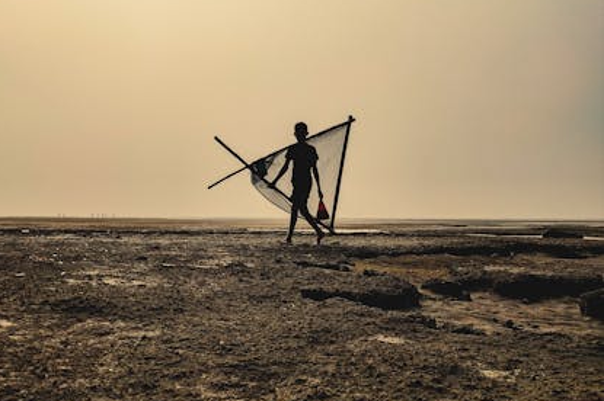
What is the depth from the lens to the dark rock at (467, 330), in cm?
422.5
